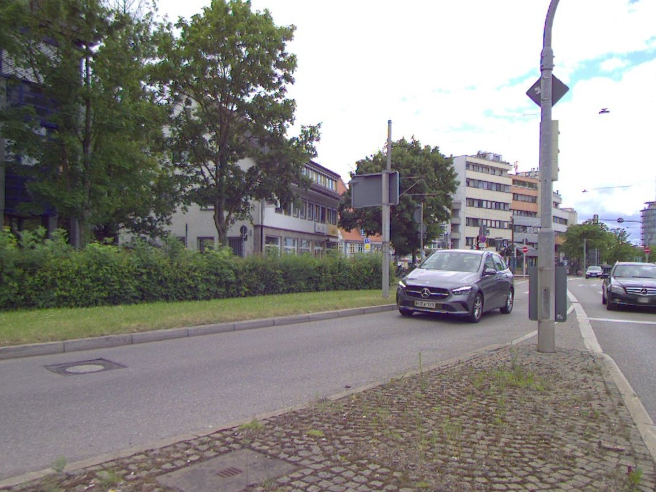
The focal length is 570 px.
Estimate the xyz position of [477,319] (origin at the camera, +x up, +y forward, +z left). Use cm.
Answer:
(-149, 1214, -314)

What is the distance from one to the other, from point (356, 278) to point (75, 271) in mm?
13446

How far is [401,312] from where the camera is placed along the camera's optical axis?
12.4m

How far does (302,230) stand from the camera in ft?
143

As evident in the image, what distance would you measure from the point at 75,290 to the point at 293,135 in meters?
17.8

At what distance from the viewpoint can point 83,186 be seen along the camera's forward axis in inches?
788

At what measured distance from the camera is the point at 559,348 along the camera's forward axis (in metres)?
7.95

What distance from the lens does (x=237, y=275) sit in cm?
1777

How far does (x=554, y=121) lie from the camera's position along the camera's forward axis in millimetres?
8417

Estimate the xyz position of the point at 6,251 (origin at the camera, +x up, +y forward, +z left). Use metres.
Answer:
(-0.10, 11.68, 6.81)

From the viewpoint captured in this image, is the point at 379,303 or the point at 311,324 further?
the point at 379,303

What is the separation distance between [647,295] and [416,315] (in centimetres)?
841

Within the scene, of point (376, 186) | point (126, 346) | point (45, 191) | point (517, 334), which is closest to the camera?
point (126, 346)

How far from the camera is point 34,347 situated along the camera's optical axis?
7.26 meters

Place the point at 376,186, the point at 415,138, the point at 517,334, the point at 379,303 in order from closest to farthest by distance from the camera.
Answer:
the point at 517,334 < the point at 379,303 < the point at 376,186 < the point at 415,138

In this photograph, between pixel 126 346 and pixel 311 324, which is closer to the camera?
pixel 126 346

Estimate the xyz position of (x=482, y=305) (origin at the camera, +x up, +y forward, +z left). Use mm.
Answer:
(-1284, 12998, -3460)

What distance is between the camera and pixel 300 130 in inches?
1153

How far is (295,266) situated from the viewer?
20181mm

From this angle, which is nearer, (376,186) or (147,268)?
(147,268)

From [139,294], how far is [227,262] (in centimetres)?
348

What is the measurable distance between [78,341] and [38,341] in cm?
55

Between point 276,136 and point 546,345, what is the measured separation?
21637mm
